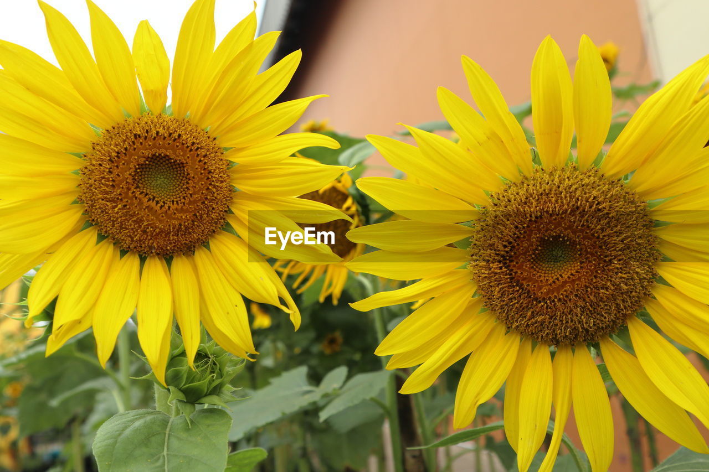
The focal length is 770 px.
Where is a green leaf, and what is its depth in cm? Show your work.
Location: (162, 442)
Edge pixels: (93, 445), (226, 439)
Size in the image = √((226 - 93)² + (445 - 439)²) = 133 px
True size ≈ 7.3 cm
Depth = focal length × true size / size in the image = 770 × 7.3 / 133 = 42.3 cm
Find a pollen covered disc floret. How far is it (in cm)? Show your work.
Location: (564, 255)
Edge pixels: (471, 257), (658, 254)
Size in the image = √((658 - 471)² + (257 - 254)²) = 187 px
True size ≈ 10.9 cm
Depth = focal length × true size / size in the image = 770 × 10.9 / 187 = 44.9 cm
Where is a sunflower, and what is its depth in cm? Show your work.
Location: (339, 247)
Edge pixels: (319, 300), (347, 174)
Size in the image = √((347 - 319)² + (300 - 174)²) = 129 px
True size ≈ 11.6 cm
Depth = focal length × true size / size in the image = 770 × 11.6 / 129 = 69.2 cm
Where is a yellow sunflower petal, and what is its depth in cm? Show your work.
Location: (551, 104)
Edge pixels: (549, 36), (556, 165)
Size in the image = √((556 - 549)² + (165 - 36)²) = 129 px
True size ≈ 7.1 cm
Depth = focal length × true size / size in the image = 770 × 7.1 / 129 = 42.4 cm
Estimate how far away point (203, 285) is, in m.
0.460
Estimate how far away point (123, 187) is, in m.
0.474
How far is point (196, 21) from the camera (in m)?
0.438
